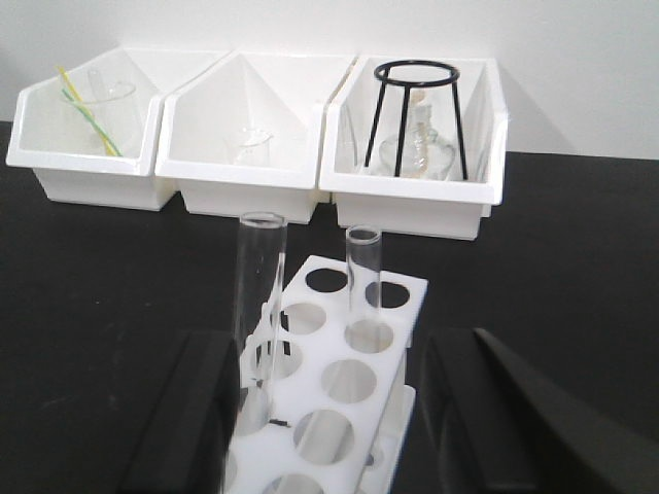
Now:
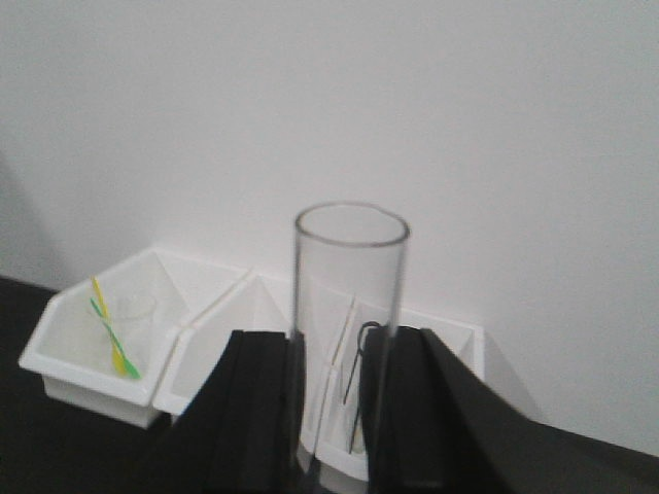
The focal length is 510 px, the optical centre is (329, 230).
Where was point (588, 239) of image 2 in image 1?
out of view
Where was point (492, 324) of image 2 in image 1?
[505, 51]
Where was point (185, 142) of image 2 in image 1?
out of view
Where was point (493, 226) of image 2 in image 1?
out of view
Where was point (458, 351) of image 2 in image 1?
[473, 88]
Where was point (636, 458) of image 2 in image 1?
out of view
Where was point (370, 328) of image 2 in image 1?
moved
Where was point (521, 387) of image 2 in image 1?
[541, 118]
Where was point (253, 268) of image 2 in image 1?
[235, 47]
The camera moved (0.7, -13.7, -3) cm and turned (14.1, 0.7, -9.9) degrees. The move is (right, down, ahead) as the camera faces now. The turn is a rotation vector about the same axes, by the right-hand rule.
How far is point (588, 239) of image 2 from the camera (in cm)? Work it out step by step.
In image 1: out of view, so can't triangulate
Depth ≈ 58.1 cm
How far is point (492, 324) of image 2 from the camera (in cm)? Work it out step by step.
In image 1: (505, 51)
Lens distortion: small
With the camera's turn undone = (505, 51) rotated by (-14.1, -0.7, 9.9) degrees = (506, 213)
Disparity in y = 213 − 324 = -111 px
Pixels from centre = 213 − 230 = -17 px
Depth = (focal length × move down − pixels from centre × move ahead) / disparity = (510 × (-13.7) − (-17) × (-3)) / (-111) = (-6987 − 51) / (-111) = -7038 / (-111) = 63.4 cm
